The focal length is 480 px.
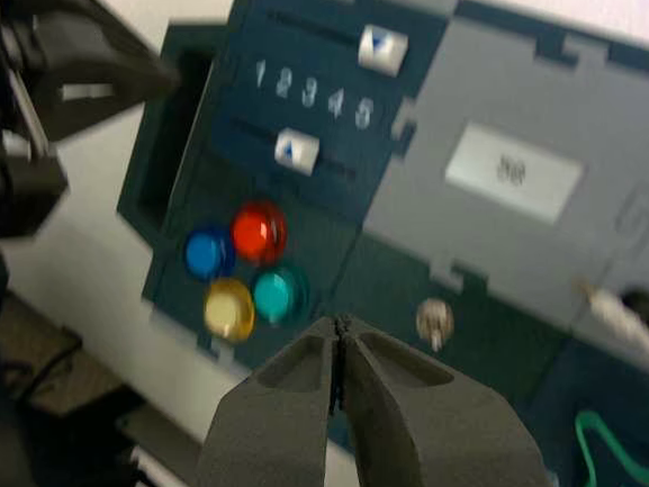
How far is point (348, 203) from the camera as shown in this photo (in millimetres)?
233

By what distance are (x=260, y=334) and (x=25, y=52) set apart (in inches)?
6.49

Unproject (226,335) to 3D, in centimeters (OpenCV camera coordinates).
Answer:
(-5.4, 5.1, 26.3)

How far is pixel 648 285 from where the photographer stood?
0.190 m

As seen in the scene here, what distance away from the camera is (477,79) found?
0.680ft

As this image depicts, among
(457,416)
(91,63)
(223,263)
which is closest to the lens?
(457,416)

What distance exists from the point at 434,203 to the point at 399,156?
27 millimetres

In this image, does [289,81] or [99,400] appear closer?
[289,81]

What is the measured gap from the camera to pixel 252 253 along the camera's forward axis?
0.244m

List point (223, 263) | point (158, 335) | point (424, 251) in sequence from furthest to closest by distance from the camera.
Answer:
point (158, 335), point (223, 263), point (424, 251)

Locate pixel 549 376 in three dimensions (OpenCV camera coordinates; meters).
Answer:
(0.095, 0.057, 0.206)

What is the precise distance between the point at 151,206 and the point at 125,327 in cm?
16.8

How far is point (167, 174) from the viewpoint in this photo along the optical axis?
0.277 m

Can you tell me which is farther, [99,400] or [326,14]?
[99,400]

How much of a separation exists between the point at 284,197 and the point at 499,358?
12.7cm

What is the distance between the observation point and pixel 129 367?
40.2 centimetres

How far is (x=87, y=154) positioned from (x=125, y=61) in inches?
9.49

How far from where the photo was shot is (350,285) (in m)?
0.236

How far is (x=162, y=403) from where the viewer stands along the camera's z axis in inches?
15.35

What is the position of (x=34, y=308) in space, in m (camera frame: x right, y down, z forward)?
(-0.278, 0.063, 0.446)

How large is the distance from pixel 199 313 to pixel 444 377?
20.2 centimetres

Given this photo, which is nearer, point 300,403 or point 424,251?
point 300,403

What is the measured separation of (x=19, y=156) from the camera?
0.139 meters
